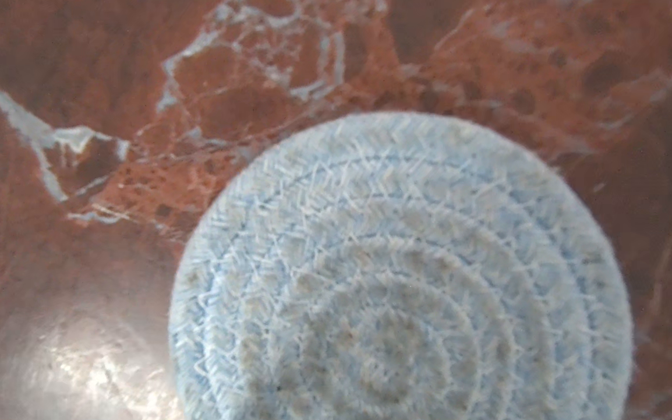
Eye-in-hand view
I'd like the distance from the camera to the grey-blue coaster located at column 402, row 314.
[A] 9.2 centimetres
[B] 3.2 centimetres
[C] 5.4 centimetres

[A]

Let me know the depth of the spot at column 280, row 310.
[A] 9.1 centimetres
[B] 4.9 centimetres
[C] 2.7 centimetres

[A]

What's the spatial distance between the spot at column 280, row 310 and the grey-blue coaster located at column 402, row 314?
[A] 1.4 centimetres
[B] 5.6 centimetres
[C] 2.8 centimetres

[C]

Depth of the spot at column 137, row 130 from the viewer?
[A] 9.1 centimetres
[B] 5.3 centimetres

[A]

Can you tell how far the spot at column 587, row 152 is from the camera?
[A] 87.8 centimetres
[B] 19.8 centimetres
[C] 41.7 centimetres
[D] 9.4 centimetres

[D]

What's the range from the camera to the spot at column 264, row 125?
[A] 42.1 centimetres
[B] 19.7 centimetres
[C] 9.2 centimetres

[C]

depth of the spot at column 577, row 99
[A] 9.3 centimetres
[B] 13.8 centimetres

[A]

